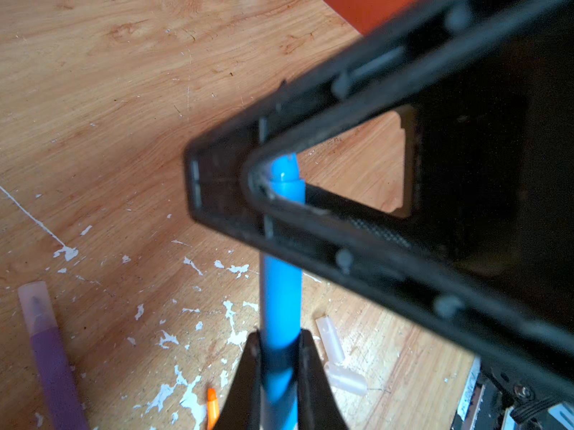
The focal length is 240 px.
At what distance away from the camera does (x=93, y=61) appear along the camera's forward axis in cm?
27.0

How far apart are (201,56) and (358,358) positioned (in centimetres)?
38.9

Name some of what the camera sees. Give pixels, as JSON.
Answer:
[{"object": "blue pen", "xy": [280, 290]}]

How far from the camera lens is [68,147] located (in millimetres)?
228

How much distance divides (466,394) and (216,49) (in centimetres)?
48.8

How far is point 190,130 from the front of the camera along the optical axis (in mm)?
274

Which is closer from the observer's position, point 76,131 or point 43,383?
point 43,383

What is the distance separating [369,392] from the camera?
0.756ft

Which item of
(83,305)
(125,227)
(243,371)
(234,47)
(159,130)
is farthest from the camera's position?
(234,47)

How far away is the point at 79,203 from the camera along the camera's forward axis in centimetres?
21.3

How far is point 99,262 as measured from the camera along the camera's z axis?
202 mm

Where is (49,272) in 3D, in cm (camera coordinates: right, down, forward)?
(-19.4, 4.3, 19.0)

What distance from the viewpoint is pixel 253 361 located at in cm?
7.4

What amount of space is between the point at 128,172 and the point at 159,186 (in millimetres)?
33

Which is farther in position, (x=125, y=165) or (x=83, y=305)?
(x=125, y=165)

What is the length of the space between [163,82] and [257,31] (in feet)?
0.59

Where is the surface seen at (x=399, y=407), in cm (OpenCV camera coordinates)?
(10.3, 16.5, 23.4)

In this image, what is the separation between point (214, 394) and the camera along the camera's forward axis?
0.619 feet
